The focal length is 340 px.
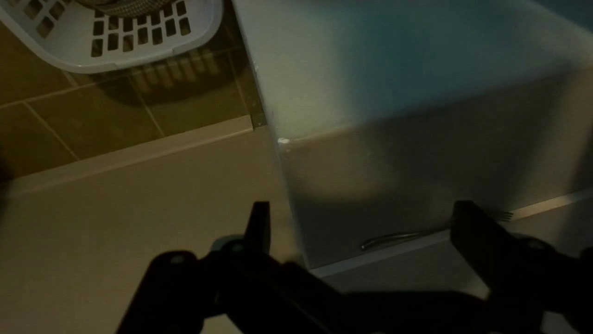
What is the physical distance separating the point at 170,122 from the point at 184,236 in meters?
0.417

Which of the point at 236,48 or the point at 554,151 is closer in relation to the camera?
the point at 554,151

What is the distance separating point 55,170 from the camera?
3.875 ft

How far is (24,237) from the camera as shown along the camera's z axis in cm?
104.2

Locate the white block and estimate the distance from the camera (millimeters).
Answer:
[324, 172], 290 millimeters

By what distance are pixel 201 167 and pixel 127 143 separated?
29.3cm

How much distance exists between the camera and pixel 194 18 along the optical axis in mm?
753

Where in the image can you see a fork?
(398,237)

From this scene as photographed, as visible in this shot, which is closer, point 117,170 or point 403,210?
point 403,210

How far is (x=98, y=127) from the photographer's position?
1111 millimetres

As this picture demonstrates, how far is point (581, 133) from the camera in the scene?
33.8cm

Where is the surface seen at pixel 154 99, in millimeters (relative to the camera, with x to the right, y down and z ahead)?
(-460, -223, 1086)

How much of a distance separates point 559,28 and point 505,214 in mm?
231

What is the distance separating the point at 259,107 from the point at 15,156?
81.3 centimetres

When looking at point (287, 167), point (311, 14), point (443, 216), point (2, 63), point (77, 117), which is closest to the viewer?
point (287, 167)

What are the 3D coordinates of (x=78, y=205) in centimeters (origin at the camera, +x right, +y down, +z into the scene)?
(-70.5, 11.6, 109.1)

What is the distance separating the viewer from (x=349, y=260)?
0.418 m

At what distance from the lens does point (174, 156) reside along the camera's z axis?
1.168 meters

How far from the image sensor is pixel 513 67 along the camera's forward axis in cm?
26.1
